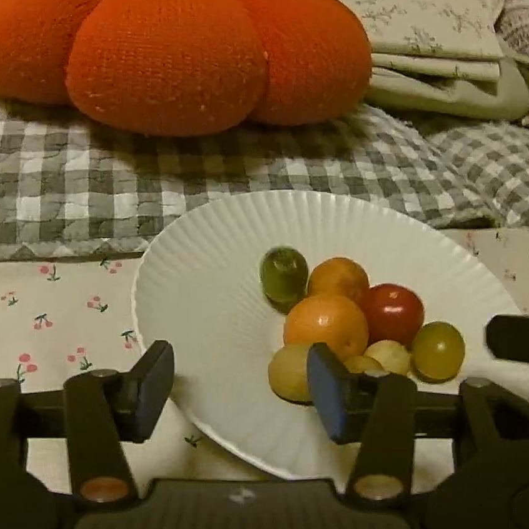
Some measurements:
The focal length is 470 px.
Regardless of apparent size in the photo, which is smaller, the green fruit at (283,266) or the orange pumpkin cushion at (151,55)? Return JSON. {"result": "green fruit"}
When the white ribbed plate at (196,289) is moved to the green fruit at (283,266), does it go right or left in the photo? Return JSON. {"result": "right"}
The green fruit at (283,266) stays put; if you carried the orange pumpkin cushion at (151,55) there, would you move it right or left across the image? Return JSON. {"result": "right"}
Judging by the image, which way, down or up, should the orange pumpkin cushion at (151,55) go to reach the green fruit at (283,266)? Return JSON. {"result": "down"}
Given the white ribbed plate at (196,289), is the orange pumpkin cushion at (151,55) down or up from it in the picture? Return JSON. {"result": "up"}
